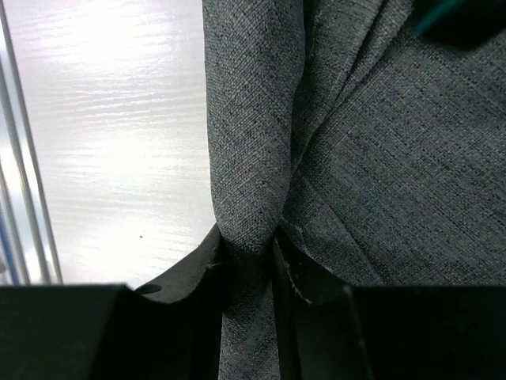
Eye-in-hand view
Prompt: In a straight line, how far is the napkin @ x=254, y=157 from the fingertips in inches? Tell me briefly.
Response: Approximately 1.9 in.

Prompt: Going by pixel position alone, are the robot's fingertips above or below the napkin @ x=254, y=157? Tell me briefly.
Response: In the image, the robot's fingertips are below the napkin @ x=254, y=157.

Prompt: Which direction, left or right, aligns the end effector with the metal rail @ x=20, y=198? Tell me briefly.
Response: Left for the metal rail @ x=20, y=198.

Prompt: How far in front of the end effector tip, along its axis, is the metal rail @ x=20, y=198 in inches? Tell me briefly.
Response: Around 2.9 in forward.

